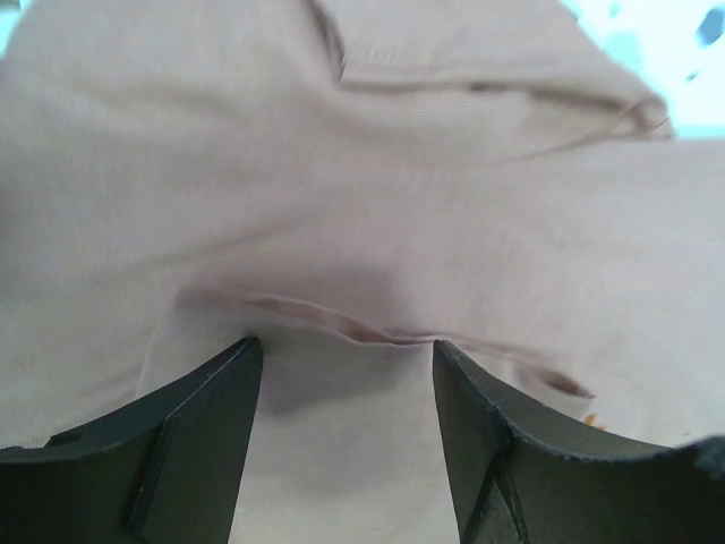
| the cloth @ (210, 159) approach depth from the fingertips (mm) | 46 |
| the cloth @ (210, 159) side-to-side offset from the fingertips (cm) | 4.5 to the left |
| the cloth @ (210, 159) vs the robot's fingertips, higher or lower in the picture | higher |
